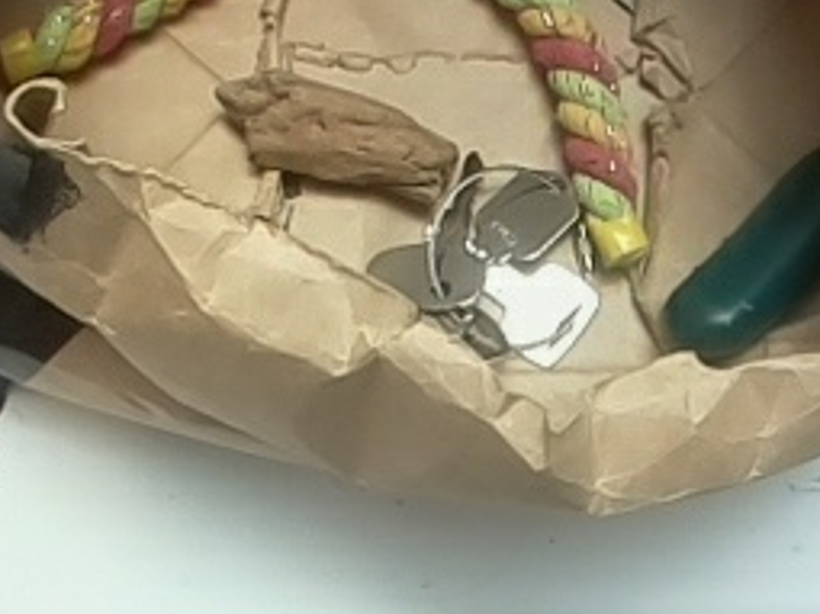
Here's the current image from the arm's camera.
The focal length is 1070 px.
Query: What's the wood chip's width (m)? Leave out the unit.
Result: 0.025
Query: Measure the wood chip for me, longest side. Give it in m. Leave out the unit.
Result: 0.066
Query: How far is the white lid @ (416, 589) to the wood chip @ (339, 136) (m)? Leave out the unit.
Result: 0.124
